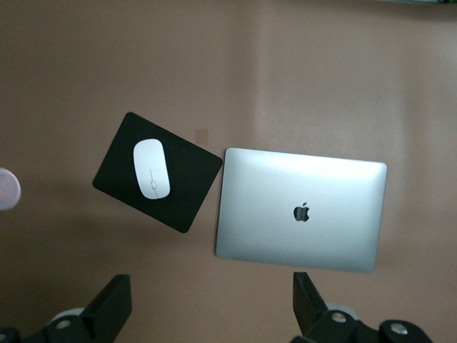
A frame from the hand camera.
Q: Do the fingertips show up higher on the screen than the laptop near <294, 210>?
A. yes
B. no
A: B
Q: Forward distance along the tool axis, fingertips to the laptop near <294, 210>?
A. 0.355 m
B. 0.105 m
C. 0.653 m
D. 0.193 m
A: A
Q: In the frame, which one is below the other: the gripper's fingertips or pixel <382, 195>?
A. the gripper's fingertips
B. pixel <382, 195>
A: A
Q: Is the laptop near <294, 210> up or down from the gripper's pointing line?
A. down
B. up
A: A
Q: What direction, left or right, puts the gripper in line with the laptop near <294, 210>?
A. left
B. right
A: B
